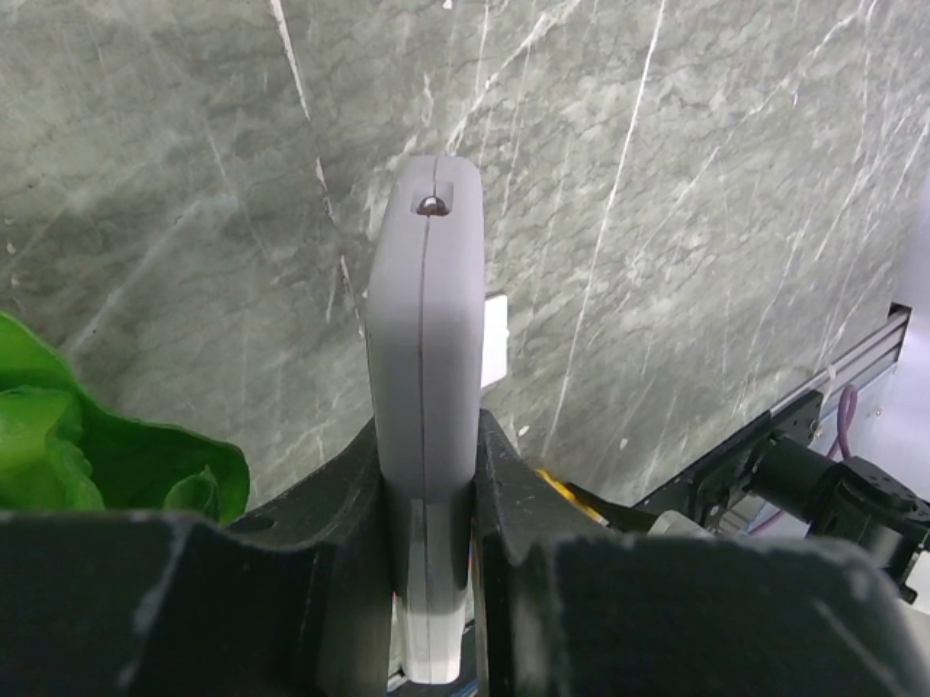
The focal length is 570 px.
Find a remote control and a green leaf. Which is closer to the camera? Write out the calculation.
Remote control: pixel (422, 320), depth ~ 7.8 cm
Green leaf: pixel (87, 436), depth ~ 10.0 cm
Comparison: 7.8 < 10.0
Closer to the camera: remote control
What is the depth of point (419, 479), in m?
0.096
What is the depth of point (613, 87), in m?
0.290
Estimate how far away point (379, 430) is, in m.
0.092
